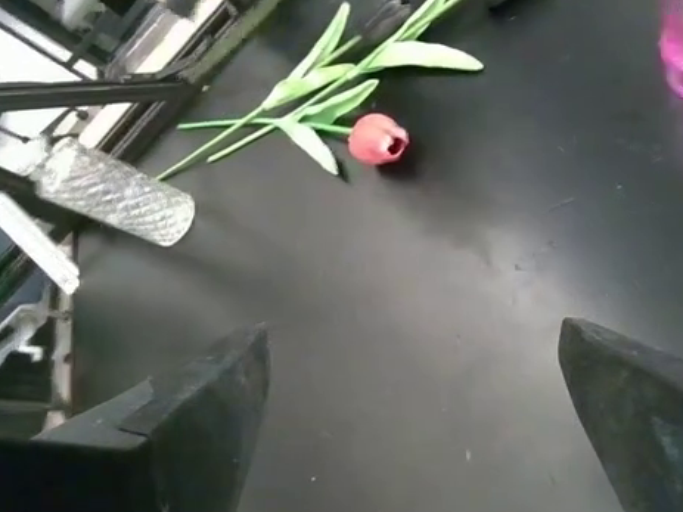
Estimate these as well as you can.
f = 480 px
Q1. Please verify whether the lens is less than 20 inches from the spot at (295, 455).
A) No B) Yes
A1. B

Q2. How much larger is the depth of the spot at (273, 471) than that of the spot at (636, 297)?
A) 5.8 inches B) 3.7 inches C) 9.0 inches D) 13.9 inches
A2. B

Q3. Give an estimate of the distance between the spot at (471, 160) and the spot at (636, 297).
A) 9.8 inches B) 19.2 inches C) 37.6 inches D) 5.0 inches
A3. D

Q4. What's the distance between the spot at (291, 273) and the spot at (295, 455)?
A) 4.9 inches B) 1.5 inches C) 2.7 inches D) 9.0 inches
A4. A

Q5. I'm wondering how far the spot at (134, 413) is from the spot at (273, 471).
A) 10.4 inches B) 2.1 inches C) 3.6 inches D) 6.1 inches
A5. A

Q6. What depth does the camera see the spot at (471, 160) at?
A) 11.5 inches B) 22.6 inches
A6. A

